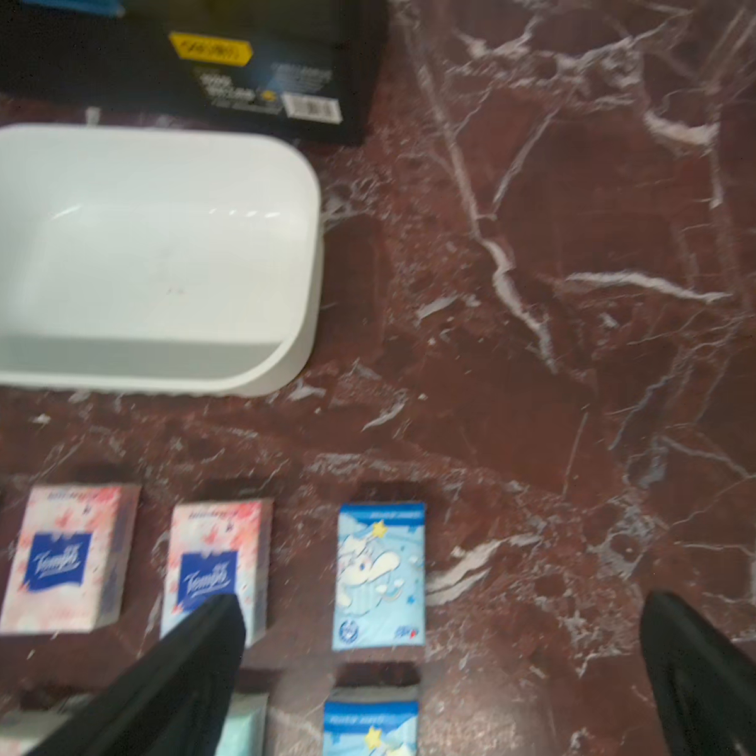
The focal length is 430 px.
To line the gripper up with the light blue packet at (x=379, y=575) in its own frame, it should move 3.7 centimetres left and 12.4 centimetres down.
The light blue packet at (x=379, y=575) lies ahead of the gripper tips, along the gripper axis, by 11.1 centimetres.
